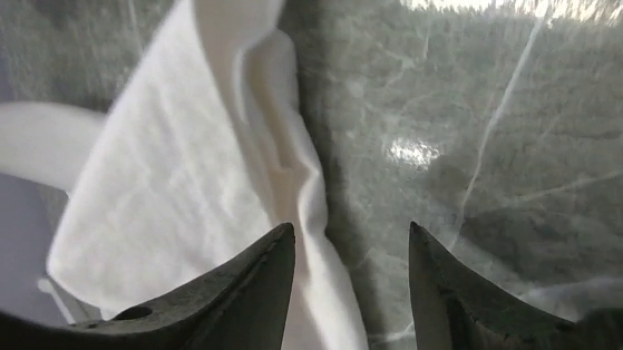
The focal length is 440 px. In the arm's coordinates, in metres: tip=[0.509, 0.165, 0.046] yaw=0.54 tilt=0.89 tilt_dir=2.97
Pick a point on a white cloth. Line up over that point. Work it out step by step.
White cloth: pixel (202, 162)
Going straight down, the gripper lands at: (401, 209)
Gap right in the picture ~ -0.071 m
Gap up in the picture ~ 0.014 m
Picture right, in the arm's axes = (cos(yaw), sin(yaw)) = (cos(0.54), sin(0.54)) = (0.858, 0.514)
Picture up, in the arm's axes = (-sin(yaw), cos(yaw)) = (-0.514, 0.858)
Move = gap right * picture right + gap up * picture up = -0.071 * (0.858, 0.514) + 0.014 * (-0.514, 0.858) = (-0.068, -0.024) m
Goal = tip + move = (0.509, 0.165) + (-0.068, -0.024) = (0.441, 0.141) m
Distance to move = sqrt((-0.068)**2 + (-0.024)**2) = 0.072 m
Lined up to begin with (within 0.02 m)? 0.072 >= 0.02, so no
